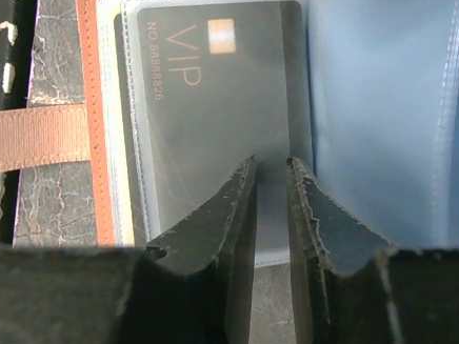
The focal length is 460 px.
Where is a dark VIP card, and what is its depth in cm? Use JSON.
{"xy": [223, 71], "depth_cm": 14.8}
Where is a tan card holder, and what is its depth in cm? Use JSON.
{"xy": [10, 140], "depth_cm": 15.9}
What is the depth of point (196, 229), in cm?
8.6
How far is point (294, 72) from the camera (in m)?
0.153
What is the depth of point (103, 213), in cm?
16.8
